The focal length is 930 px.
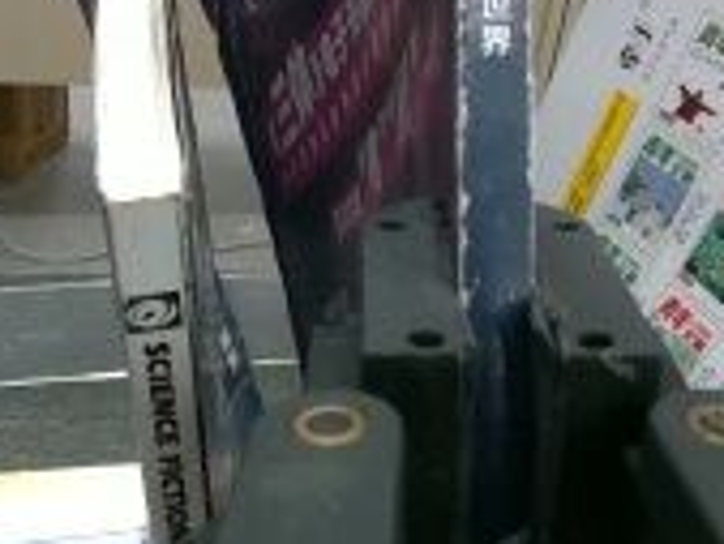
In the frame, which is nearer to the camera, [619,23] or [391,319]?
[391,319]

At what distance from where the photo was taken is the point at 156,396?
87mm

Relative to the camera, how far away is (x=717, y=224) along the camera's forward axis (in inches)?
10.01

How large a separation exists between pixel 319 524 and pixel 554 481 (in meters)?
0.03

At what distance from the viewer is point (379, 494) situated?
0.210ft

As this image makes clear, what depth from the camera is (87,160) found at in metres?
1.95

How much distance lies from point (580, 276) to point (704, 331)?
0.589 feet

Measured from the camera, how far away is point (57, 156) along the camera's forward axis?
1.94 meters

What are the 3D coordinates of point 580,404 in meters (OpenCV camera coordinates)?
(0.019, 0.011, 0.079)

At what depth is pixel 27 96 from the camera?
178.4 centimetres

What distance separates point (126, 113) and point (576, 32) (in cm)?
21.7

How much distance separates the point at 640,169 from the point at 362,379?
0.715 ft

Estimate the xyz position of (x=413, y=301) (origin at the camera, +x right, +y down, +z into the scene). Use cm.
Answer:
(0.5, 0.3, 8.6)

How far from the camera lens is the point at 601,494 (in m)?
0.08

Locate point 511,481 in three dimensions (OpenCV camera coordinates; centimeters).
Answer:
(1.4, 2.0, 8.8)

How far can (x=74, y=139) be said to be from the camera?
79.03 inches

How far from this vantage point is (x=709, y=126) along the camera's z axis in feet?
0.84

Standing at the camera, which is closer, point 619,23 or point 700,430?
point 700,430

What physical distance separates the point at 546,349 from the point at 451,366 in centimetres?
1.0

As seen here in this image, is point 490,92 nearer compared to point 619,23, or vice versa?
point 490,92

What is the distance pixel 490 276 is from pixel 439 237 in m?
0.01
